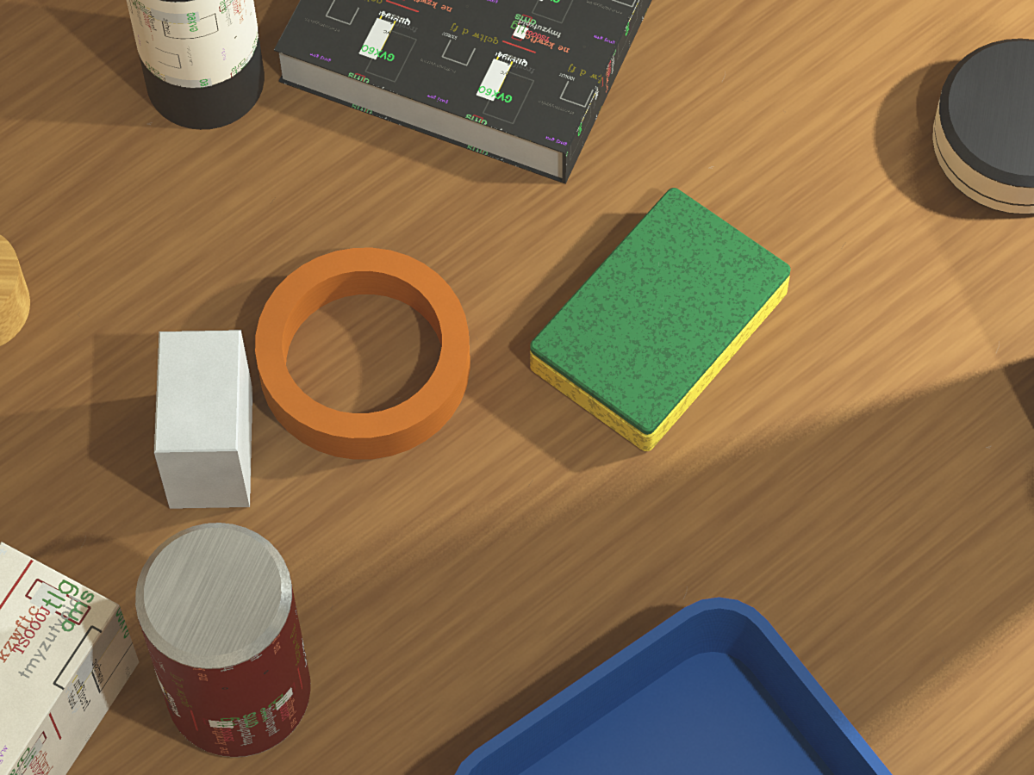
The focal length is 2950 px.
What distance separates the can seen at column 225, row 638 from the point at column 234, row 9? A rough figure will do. 0.3 meters
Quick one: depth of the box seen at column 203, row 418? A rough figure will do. 1.3 meters
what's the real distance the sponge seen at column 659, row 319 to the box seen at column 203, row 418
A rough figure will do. 0.2 meters
